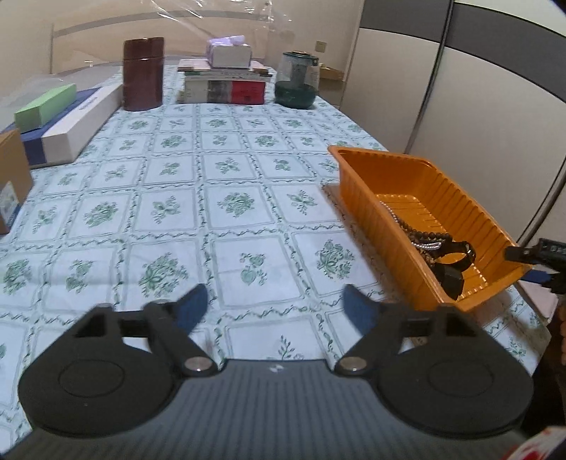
Query: depth check: the spot at pixel (216,27) vs the spot at pixel (170,378), which is farther
[A] the spot at pixel (216,27)
[B] the spot at pixel (170,378)
Result: A
Query: distance from camera to the spot at pixel (454,113)?
[A] 43 cm
[B] 28 cm
[C] 66 cm
[D] 101 cm
Result: D
Query: What is the depth value of the spot at pixel (366,270)?
[A] 26 cm
[B] 48 cm
Result: A
Query: What's the z-distance of the spot at pixel (245,329) from the camera?
[A] 35 cm
[B] 10 cm
[C] 64 cm
[D] 19 cm
Result: D
